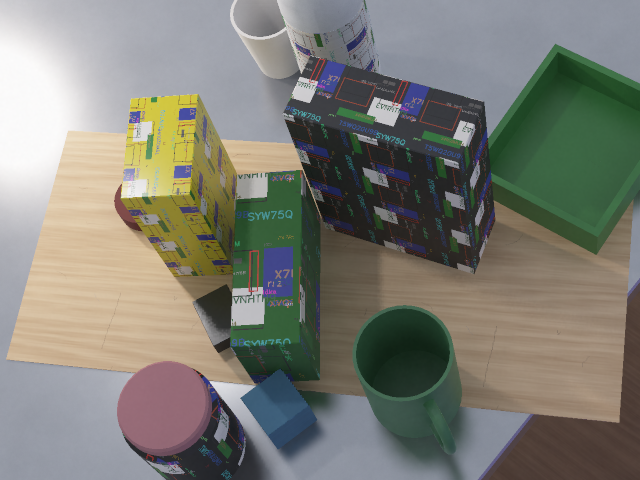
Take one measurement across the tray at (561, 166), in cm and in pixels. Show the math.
Real size ~ 15.9 cm
Opposite edges: (533, 221), (613, 71)
Size in pixels = sqrt((613 - 533)**2 + (221 - 71)**2) = 170 px
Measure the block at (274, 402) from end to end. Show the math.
Real size ~ 5.6 cm
Opposite edges: (260, 383), (297, 433)
Size in pixels = sqrt((297 - 260)**2 + (433 - 383)**2) = 62 px
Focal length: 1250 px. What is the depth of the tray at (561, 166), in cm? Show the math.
Distance from the camera = focal length * real size / size in pixels = 1250 * 15.9 / 170 = 116.9 cm
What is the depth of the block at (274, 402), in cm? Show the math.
Distance from the camera = focal length * real size / size in pixels = 1250 * 5.6 / 62 = 112.9 cm
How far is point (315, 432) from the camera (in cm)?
109.7
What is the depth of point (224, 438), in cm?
103.1
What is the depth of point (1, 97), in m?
1.306
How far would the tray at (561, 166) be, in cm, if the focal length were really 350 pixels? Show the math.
Distance from the camera = focal length * real size / size in pixels = 350 * 15.9 / 170 = 32.7 cm
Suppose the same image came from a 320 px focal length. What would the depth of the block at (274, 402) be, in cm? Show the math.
Distance from the camera = focal length * real size / size in pixels = 320 * 5.6 / 62 = 28.9 cm
